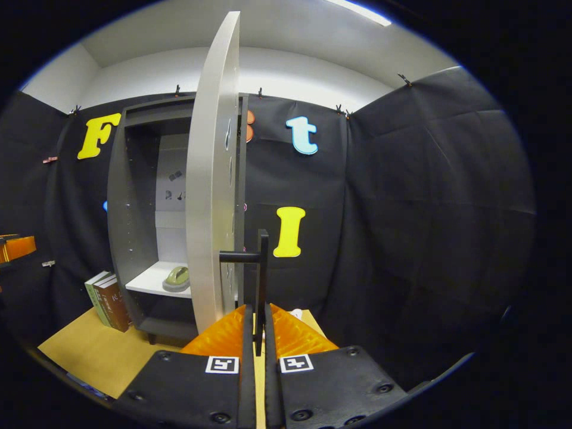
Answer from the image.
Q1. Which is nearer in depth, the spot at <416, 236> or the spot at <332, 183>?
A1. the spot at <416, 236>

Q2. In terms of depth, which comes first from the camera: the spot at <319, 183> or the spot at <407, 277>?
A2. the spot at <407, 277>

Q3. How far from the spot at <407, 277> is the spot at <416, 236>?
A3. 0.126 m

